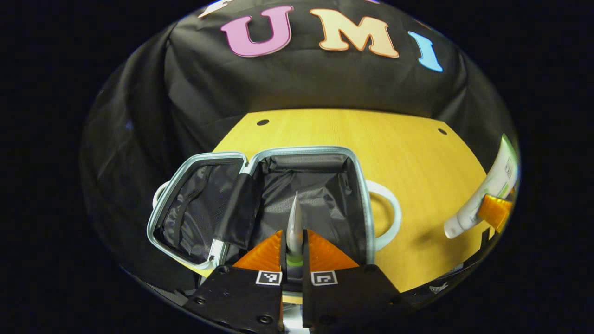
The camera's distance to the spot at [195, 95] comes out to 57.9 cm.
The camera's distance to the spot at [351, 124] comes out to 50.5 cm.
The camera's distance to the spot at [360, 133] comes out to 45.6 cm.
